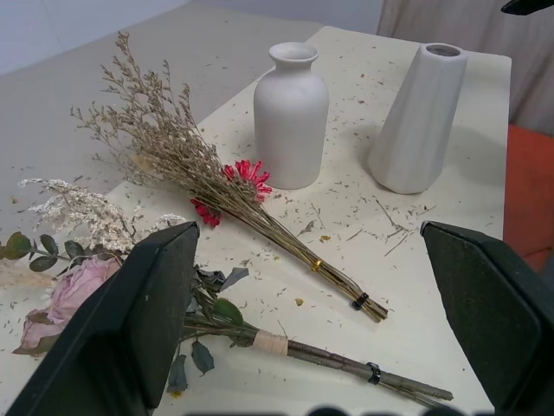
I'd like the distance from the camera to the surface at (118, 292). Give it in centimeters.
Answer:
6.6 centimeters
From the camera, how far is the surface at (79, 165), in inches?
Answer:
15.9 inches
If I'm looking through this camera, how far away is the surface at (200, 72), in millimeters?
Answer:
583 millimeters
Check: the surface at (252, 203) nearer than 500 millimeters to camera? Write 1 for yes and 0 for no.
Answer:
1
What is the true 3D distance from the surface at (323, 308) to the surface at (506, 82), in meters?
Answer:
0.562 meters
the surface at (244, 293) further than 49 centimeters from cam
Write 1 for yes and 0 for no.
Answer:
0
